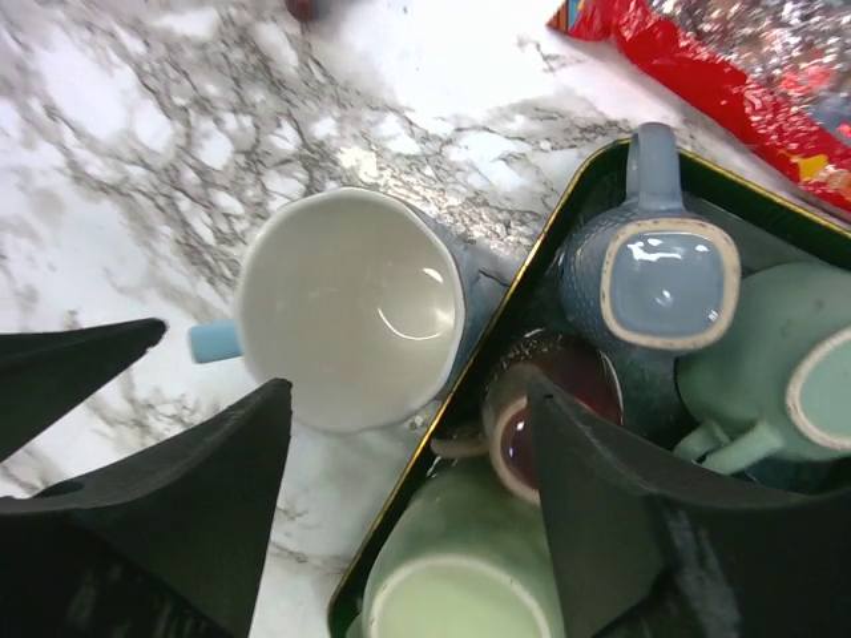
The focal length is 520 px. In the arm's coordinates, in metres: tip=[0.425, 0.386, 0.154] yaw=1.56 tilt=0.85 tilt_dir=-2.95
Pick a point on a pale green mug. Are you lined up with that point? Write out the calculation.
Pale green mug: at (766, 391)
Going straight down, the gripper lands at: (466, 352)
Gap right in the image ≈ 0.121 m
Gap up in the image ≈ -0.010 m
Image right, in the arm's axes = (cos(yaw), sin(yaw)) = (cos(1.56), sin(1.56)) = (0.011, 1.000)
Image up, in the arm's axes = (-sin(yaw), cos(yaw)) = (-1.000, 0.011)
Move = gap right * image right + gap up * image up = 0.121 * (0.011, 1.000) + (-0.010) * (-1.000, 0.011) = (0.011, 0.121) m
Target = tip + move = (0.425, 0.386) + (0.011, 0.121) = (0.436, 0.507) m
Length of the move = sqrt(0.011^2 + 0.121^2) = 0.121 m
Lined up (within 0.02 m)? 0.121 >= 0.02, so no
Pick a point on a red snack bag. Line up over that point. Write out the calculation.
Red snack bag: at (763, 65)
Going straight down, the gripper lands at: (466, 352)
Gap right in the image ≈ 0.126 m
Gap up in the image ≈ 0.120 m
Image right, in the arm's axes = (cos(yaw), sin(yaw)) = (cos(1.56), sin(1.56)) = (0.011, 1.000)
Image up, in the arm's axes = (-sin(yaw), cos(yaw)) = (-1.000, 0.011)
Move = gap right * image right + gap up * image up = 0.126 * (0.011, 1.000) + 0.120 * (-1.000, 0.011) = (-0.119, 0.127) m
Target = tip + move = (0.425, 0.386) + (-0.119, 0.127) = (0.306, 0.513) m
Length of the move = sqrt((-0.119)^2 + 0.127^2) = 0.174 m
Lined up to begin with (within 0.02 m)? 0.174 >= 0.02, so no
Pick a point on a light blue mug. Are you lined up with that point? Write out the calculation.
Light blue mug: at (364, 306)
Going straight down, the gripper lands at: (466, 352)
Gap right in the image ≈ -0.031 m
Gap up in the image ≈ 0.024 m
Image right, in the arm's axes = (cos(yaw), sin(yaw)) = (cos(1.56), sin(1.56)) = (0.011, 1.000)
Image up, in the arm's axes = (-sin(yaw), cos(yaw)) = (-1.000, 0.011)
Move = gap right * image right + gap up * image up = -0.031 * (0.011, 1.000) + 0.024 * (-1.000, 0.011) = (-0.024, -0.031) m
Target = tip + move = (0.425, 0.386) + (-0.024, -0.031) = (0.401, 0.355) m
Length of the move = sqrt((-0.024)^2 + (-0.031)^2) = 0.039 m
Lined up (within 0.02 m)? 0.039 >= 0.02, so no
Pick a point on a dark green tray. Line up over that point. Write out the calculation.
Dark green tray: at (713, 189)
Going straight down, the gripper lands at: (466, 352)
Gap right in the image ≈ 0.113 m
Gap up in the image ≈ 0.075 m
Image right, in the arm's axes = (cos(yaw), sin(yaw)) = (cos(1.56), sin(1.56)) = (0.011, 1.000)
Image up, in the arm's axes = (-sin(yaw), cos(yaw)) = (-1.000, 0.011)
Move = gap right * image right + gap up * image up = 0.113 * (0.011, 1.000) + 0.075 * (-1.000, 0.011) = (-0.074, 0.114) m
Target = tip + move = (0.425, 0.386) + (-0.074, 0.114) = (0.351, 0.500) m
Length of the move = sqrt((-0.074)^2 + 0.114^2) = 0.136 m
Lined up to begin with (within 0.02 m)? 0.136 >= 0.02, so no
